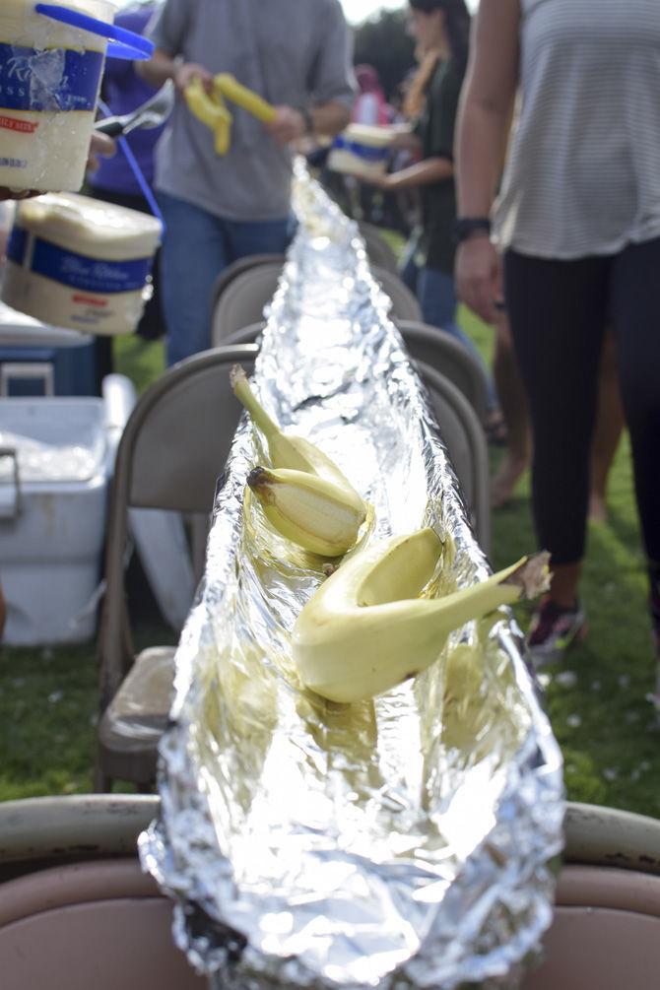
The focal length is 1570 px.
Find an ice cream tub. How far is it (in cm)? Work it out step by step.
Pixel: (362, 151)
Opposite edges: (327, 163), (393, 137)
Span in pixels = √((393 − 327)² + (163 − 137)²) = 71 px
Actual span ≈ 19.8 cm
Distance from the camera = focal length × actual span / span in pixels = 1570 × 19.8 / 71 = 437.8 cm
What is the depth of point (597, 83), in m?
1.961
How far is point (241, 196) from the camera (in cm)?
257.6
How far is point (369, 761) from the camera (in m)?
1.184
